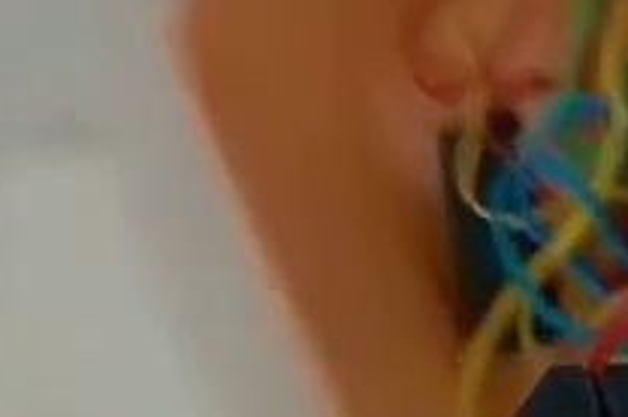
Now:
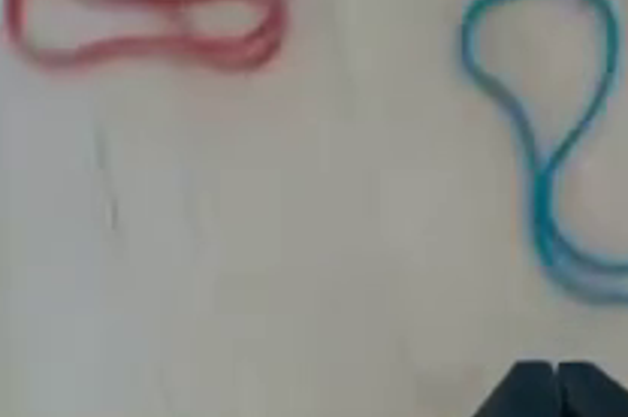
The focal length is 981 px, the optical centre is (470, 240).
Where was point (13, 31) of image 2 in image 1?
out of view
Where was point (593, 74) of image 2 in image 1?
out of view
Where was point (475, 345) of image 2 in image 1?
out of view
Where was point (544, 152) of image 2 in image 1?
out of view
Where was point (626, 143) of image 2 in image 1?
out of view
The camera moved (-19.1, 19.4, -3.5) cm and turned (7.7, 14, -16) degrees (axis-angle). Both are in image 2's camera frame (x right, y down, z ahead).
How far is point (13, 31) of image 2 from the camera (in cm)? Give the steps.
Match in image 1: out of view, so can't triangulate
Depth ≈ 25.3 cm
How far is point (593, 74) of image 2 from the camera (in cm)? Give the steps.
Match in image 1: out of view, so can't triangulate
Depth ≈ 25.3 cm
